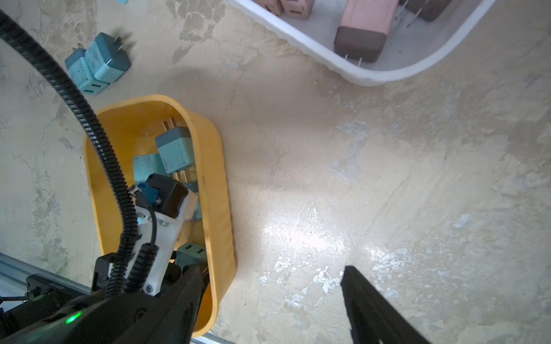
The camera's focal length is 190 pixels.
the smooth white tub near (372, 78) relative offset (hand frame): 0.067 m right, then 0.081 m up, then 0.082 m forward.
